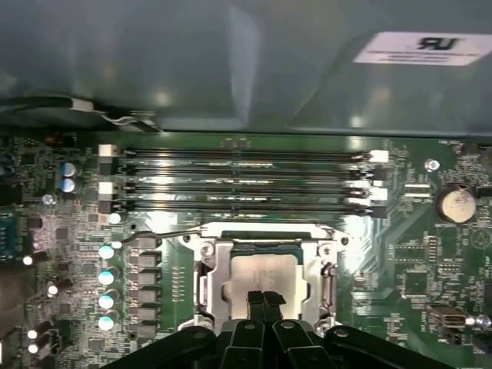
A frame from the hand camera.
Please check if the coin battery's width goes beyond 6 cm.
No

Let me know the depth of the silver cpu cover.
17.6 cm

